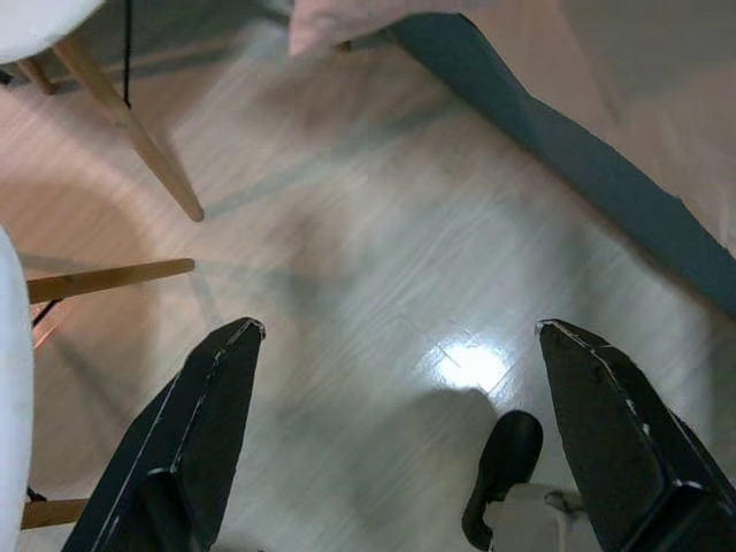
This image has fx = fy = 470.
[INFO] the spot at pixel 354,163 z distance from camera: 27.9 inches
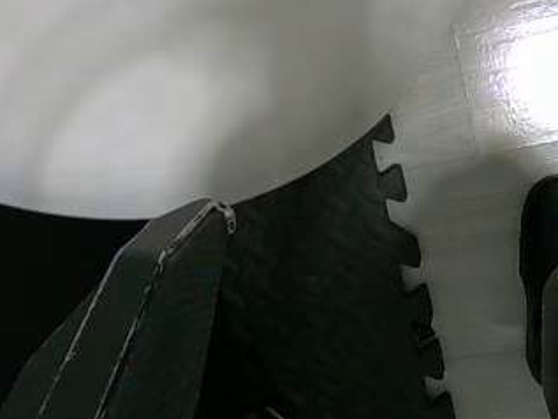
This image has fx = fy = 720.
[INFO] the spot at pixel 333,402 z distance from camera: 27.1 inches
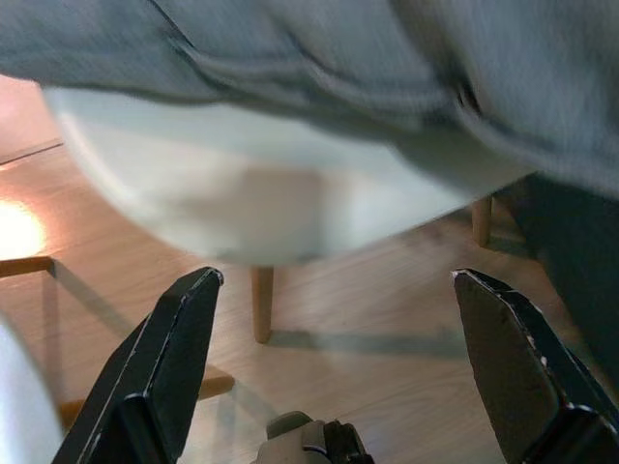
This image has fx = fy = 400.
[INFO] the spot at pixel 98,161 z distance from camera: 8.1 inches
